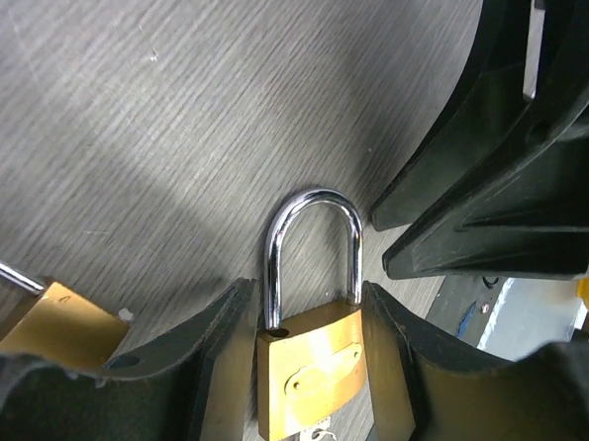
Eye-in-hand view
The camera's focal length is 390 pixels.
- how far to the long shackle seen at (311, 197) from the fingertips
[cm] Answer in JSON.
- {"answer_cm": 4.0}
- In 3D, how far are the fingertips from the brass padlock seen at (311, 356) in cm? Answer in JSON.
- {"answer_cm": 4.1}
